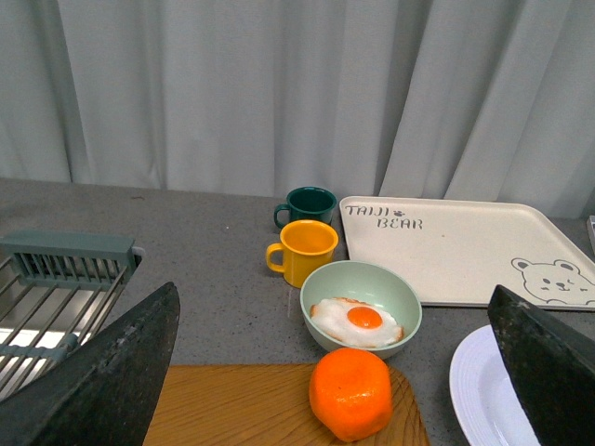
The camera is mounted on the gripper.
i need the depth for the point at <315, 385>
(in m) 0.316 metres
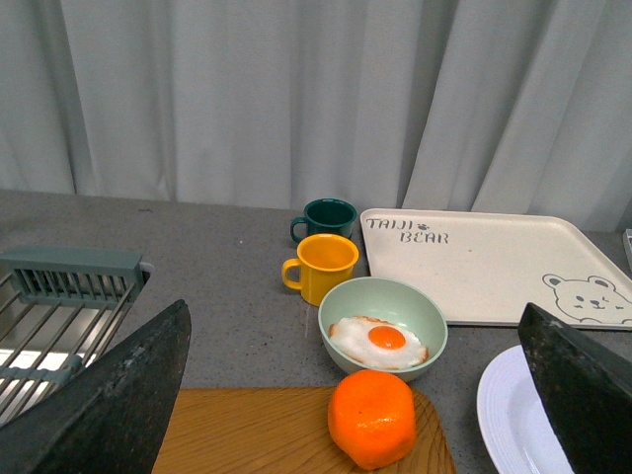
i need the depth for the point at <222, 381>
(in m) 0.402 metres
